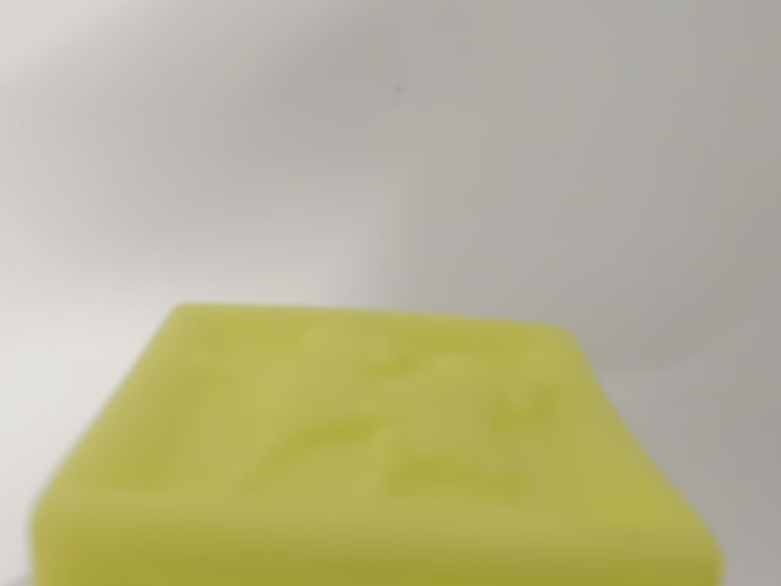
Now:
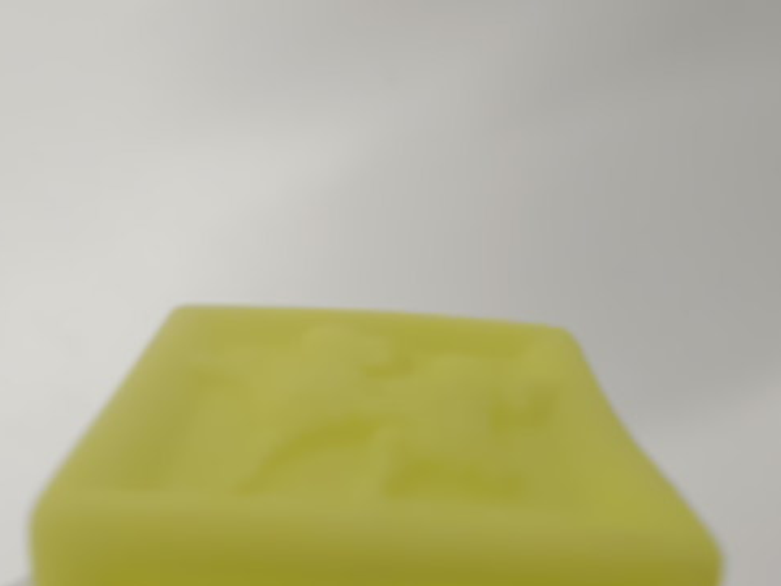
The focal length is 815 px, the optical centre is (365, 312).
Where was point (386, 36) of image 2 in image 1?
[393, 11]
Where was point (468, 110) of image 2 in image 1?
[545, 149]
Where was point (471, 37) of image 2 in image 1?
[555, 14]
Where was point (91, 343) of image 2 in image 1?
out of view
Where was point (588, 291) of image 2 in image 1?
[745, 458]
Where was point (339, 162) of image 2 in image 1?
[308, 241]
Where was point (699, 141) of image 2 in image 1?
out of view
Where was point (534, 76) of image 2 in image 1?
[670, 86]
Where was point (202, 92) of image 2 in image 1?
[51, 117]
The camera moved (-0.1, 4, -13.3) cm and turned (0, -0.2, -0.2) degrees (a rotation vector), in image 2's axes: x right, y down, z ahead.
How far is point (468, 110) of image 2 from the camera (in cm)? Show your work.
In image 1: (545, 149)
Lens distortion: small
Without the rotation = (545, 149) rotated by (0, 0.2, 0.2) degrees = (549, 150)
Disparity in x = 549 − 468 = 81 px
Pixels from centre = 549 − 365 = 184 px
Depth = (focal length × move right − pixels from centre × move ahead) ÷ disparity = (815 × (-0.1) − 184 × (-13.3)) ÷ 81 = (-81.5 − (-2447.2)) ÷ 81 = 2365.7 ÷ 81 = 29.2 cm
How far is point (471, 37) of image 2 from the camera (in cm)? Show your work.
In image 1: (555, 14)
Lens distortion: small
Without the rotation = (555, 14) rotated by (0, 0.2, 0.2) degrees = (559, 14)
Disparity in x = 559 − 471 = 88 px
Pixels from centre = 559 − 365 = 194 px
Depth = (focal length × move right − pixels from centre × move ahead) ÷ disparity = (815 × (-0.1) − 194 × (-13.3)) ÷ 88 = (-81.5 − (-2580.2)) ÷ 88 = 2498.7 ÷ 88 = 28.4 cm
